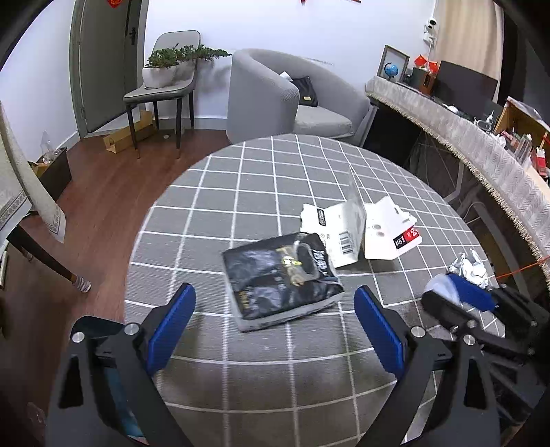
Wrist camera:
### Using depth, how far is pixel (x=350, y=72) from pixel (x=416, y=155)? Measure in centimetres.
83.2 cm

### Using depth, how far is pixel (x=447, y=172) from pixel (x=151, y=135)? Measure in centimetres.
218.8 cm

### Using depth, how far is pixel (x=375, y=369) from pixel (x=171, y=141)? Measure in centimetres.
160.1 cm

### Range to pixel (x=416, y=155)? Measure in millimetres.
1343 mm

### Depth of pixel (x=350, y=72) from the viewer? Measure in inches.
46.4 in

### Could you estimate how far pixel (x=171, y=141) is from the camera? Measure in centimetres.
129.7 cm

